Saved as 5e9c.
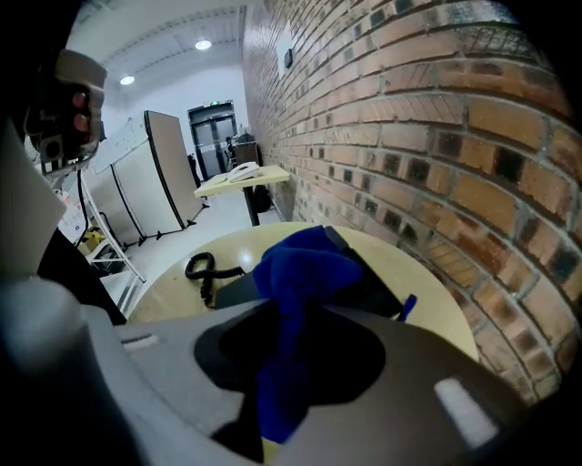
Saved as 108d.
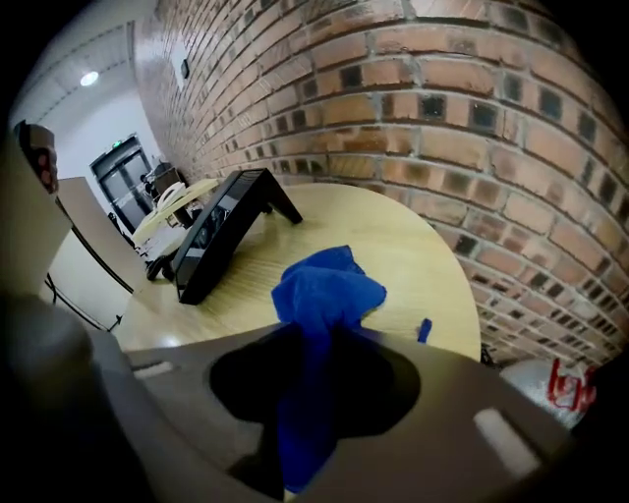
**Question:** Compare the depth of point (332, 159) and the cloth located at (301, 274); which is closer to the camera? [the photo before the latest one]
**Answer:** cloth located at (301, 274)

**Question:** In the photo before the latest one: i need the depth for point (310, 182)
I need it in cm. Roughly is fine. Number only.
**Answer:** 69

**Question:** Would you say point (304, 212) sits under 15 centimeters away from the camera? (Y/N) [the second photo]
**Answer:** N

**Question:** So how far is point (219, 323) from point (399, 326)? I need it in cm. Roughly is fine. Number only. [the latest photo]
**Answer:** 18

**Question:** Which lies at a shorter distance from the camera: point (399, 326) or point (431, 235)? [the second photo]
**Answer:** point (399, 326)

